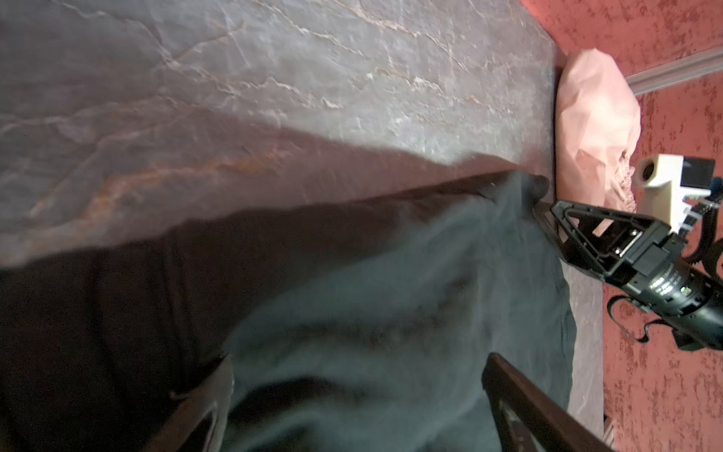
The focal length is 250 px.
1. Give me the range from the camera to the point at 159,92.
117 mm
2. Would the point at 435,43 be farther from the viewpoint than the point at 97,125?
yep
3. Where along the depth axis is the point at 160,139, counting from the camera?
118 mm
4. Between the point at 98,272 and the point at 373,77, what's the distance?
190 mm
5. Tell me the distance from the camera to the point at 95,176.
105 mm
